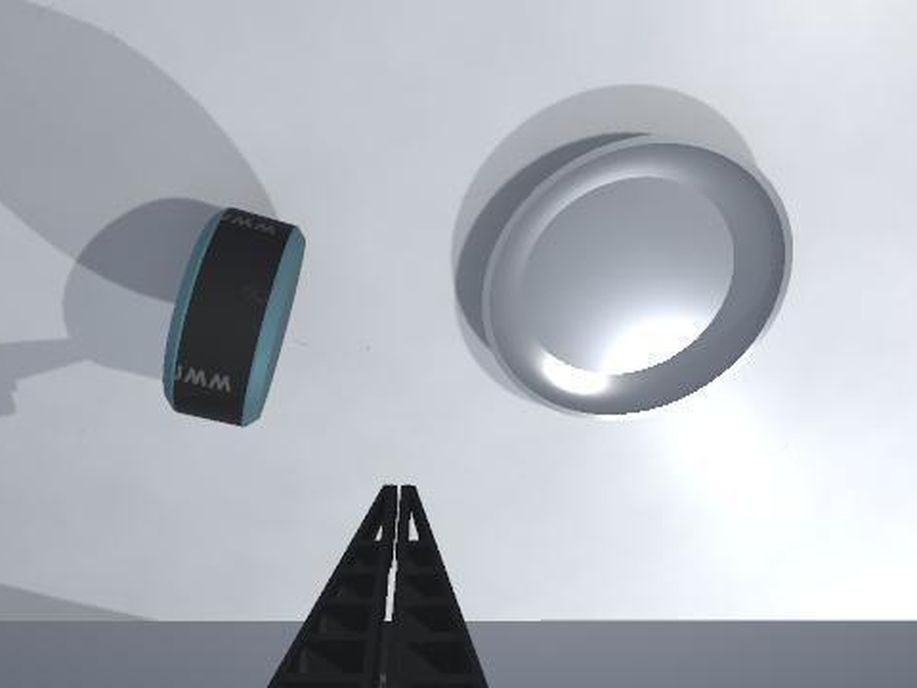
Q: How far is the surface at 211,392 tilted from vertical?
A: 77 deg
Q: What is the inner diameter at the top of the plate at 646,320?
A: 138 millimetres
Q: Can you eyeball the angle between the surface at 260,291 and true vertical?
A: 45 deg
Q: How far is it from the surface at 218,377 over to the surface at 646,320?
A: 206 millimetres
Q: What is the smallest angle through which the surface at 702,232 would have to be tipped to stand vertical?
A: 90 deg
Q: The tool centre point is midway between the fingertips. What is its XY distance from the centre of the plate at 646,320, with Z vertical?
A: 110 millimetres
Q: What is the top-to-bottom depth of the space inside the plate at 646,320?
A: 13 millimetres
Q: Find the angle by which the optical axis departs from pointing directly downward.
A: 30 deg
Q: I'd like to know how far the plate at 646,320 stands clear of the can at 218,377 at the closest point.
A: 80 millimetres
